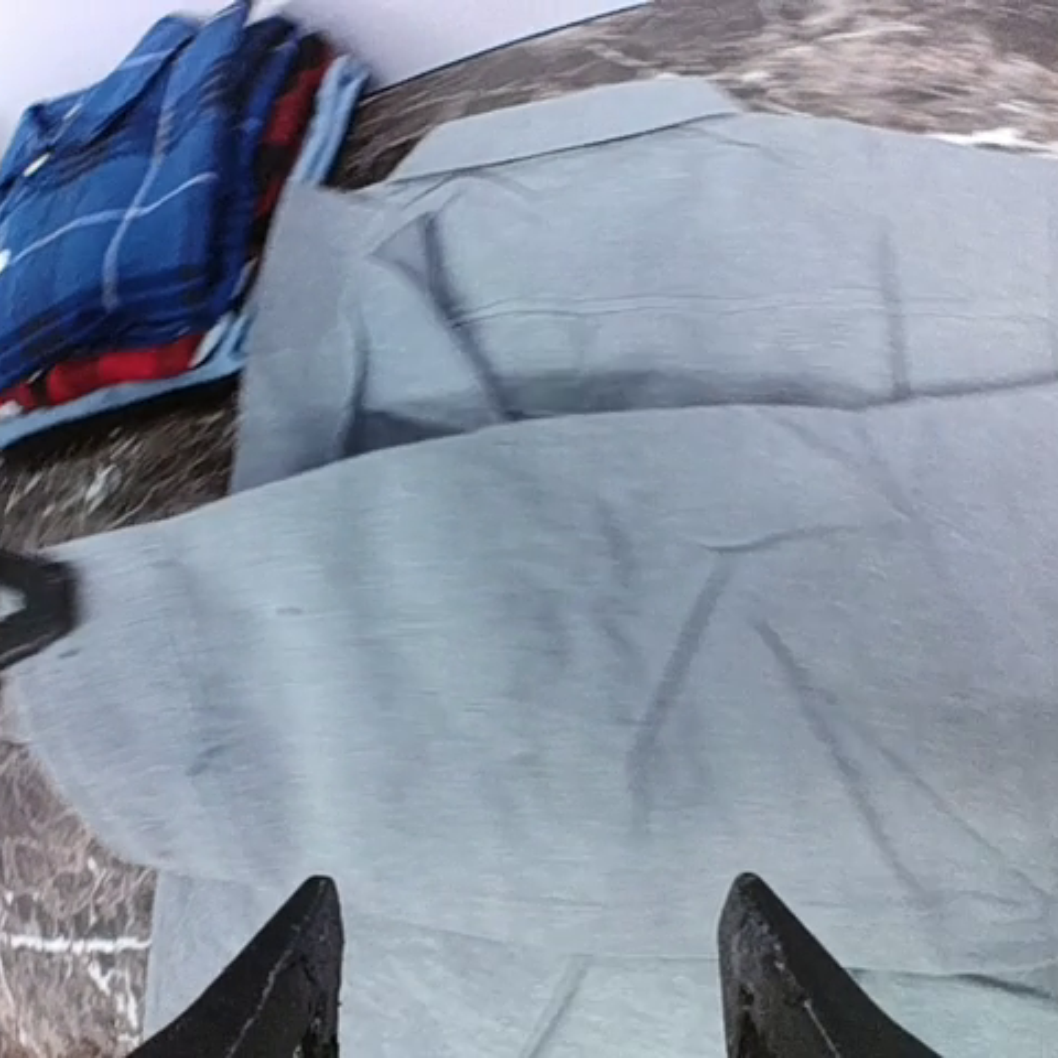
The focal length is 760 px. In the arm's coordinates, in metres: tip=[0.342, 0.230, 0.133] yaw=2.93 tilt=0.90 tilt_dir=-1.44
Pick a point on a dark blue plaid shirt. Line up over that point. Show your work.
Dark blue plaid shirt: pixel (104, 241)
Going straight down, the gripper lands at: (696, 861)
Error right in the picture ≈ -0.218 m
Error up in the picture ≈ 0.241 m
Picture right, in the arm's axes = (cos(yaw), sin(yaw)) = (cos(2.93), sin(2.93)) = (-0.978, 0.210)
Picture up, in the arm's axes = (-sin(yaw), cos(yaw)) = (-0.210, -0.978)
Move = error right · picture right + error up · picture up = -0.218 · (-0.978, 0.210) + 0.241 · (-0.210, -0.978) = (0.163, -0.281) m
New position = tip + move = (0.342, 0.230) + (0.163, -0.281) = (0.505, -0.051) m
Distance to move = √(0.163² + (-0.281)²) = 0.325 m
Lined up to begin with (within 0.02 m)? 0.325 ≥ 0.02, so no
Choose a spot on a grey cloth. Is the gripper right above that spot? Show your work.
Grey cloth: pixel (840, 618)
Going straight down, the gripper lands at: (696, 861)
Error right in the picture ≈ 0.045 m
Error up in the picture ≈ 0.066 m
Picture right, in the arm's axes = (cos(yaw), sin(yaw)) = (cos(2.93), sin(2.93)) = (-0.978, 0.210)
Picture up, in the arm's axes = (-sin(yaw), cos(yaw)) = (-0.210, -0.978)
Move = error right · picture right + error up · picture up = 0.045 · (-0.978, 0.210) + 0.066 · (-0.210, -0.978) = (-0.058, -0.055) m
New position = tip + move = (0.342, 0.230) + (-0.058, -0.055) = (0.284, 0.175) m
Distance to move = √((-0.058)² + (-0.055)²) = 0.080 m
Lined up (within 0.02 m)? 0.080 ≥ 0.02, so no
